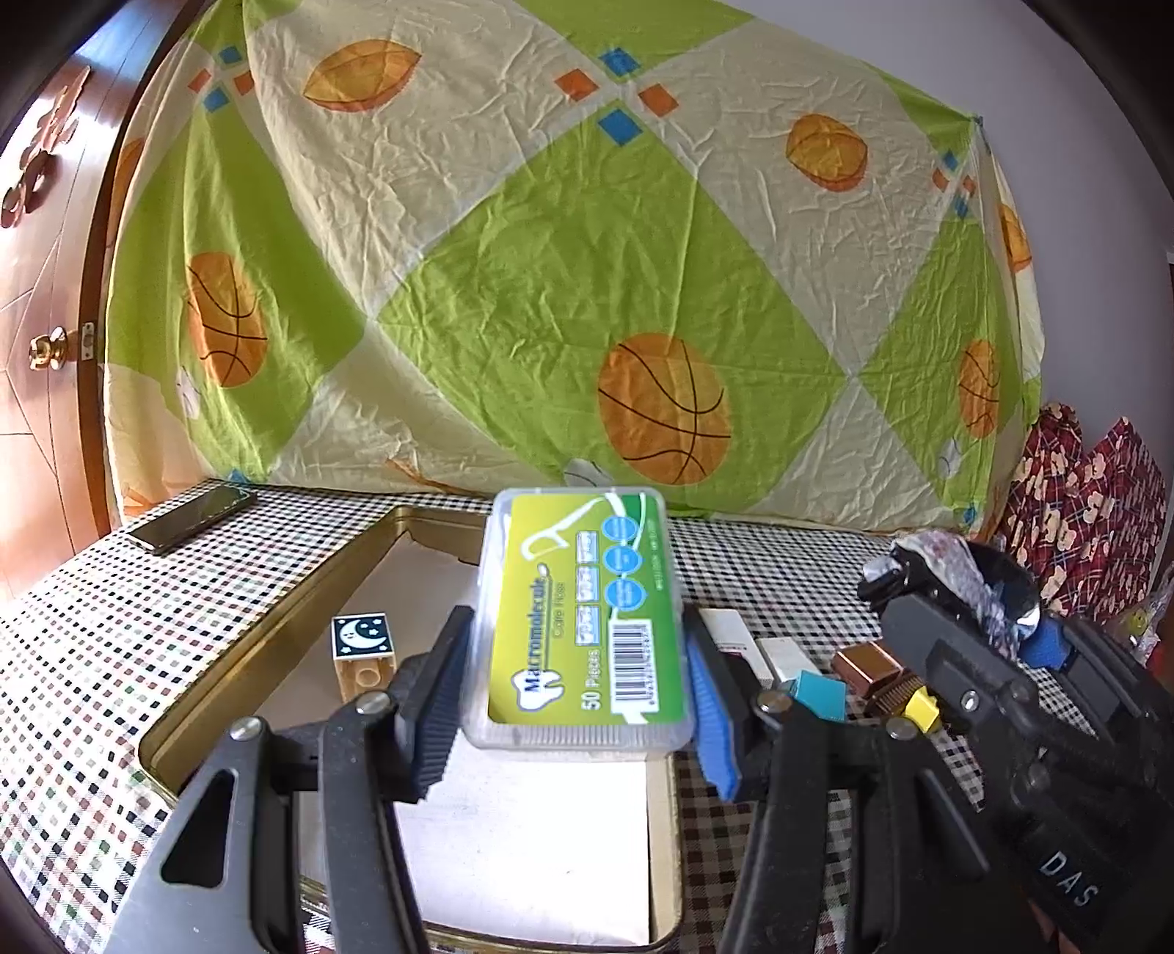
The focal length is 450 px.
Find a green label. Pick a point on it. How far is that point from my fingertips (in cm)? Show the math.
Where the fingertips would meet: pixel (573, 618), depth ≈ 13.1 cm
Green label: pixel (585, 637), depth ≈ 10.0 cm
Forward = object depth - fingertip depth = 10.0 - 13.1 = -3.1 cm
Right of the fingertips ≈ 0.3 cm
Down from the fingertips ≈ -0.4 cm
Straight-line distance = √(forward² + right² + down²) = √((-3.1)² + 0.3² + (-0.4)²) = 3.1 cm
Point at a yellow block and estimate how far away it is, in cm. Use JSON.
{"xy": [923, 707], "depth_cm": 19.5}
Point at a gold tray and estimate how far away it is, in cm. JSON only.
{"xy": [234, 687], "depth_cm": 15.2}
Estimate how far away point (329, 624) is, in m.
0.24
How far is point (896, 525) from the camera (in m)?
0.54
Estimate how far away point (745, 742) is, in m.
0.07
